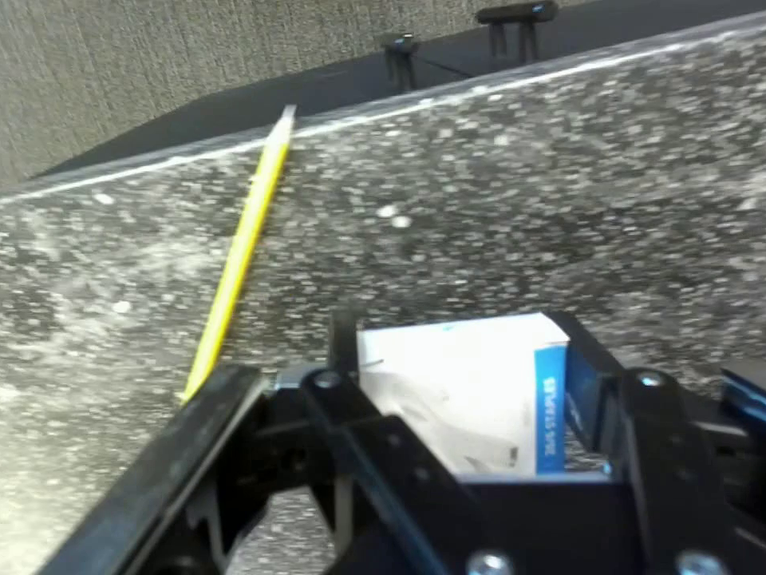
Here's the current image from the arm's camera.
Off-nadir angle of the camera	23 degrees
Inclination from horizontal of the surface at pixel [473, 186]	0 degrees
